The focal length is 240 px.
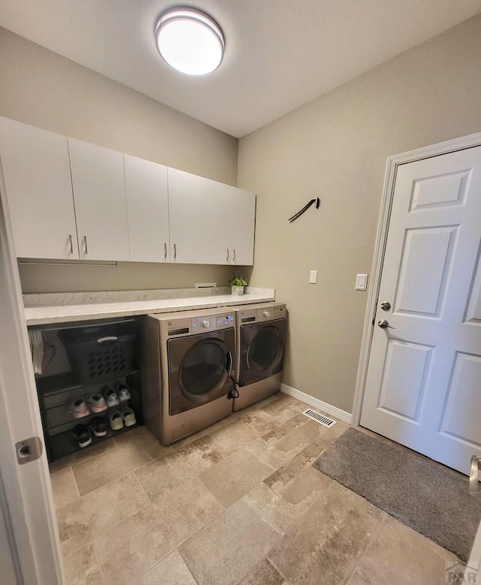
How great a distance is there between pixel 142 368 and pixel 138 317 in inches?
15.9

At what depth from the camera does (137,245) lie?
1889 millimetres

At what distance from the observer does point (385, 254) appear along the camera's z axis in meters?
1.73

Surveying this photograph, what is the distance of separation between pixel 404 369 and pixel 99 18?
298 centimetres

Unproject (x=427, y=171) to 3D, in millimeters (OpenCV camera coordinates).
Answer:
(1209, -783, 1523)

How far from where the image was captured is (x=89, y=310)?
1564 mm

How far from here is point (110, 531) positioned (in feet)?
3.78

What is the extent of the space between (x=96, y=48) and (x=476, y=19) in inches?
90.4

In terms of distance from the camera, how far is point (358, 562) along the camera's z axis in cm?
106

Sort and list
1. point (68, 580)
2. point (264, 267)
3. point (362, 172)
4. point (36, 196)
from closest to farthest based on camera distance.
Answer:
1. point (68, 580)
2. point (36, 196)
3. point (362, 172)
4. point (264, 267)

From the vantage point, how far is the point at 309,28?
1419mm

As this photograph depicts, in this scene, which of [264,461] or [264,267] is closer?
[264,461]

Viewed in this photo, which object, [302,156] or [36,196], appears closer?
[36,196]

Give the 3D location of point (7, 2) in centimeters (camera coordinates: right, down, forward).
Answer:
(-129, -160, 130)

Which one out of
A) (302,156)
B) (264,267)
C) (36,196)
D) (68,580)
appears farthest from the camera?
(264,267)

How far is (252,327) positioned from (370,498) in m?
1.28

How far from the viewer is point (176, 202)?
2053mm

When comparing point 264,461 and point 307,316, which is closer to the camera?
point 264,461

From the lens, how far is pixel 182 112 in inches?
88.1

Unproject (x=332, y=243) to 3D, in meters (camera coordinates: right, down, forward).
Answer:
(0.78, -0.41, 1.99)

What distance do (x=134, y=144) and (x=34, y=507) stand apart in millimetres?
2341

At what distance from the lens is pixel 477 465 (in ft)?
2.16

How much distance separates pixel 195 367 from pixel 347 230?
1610mm
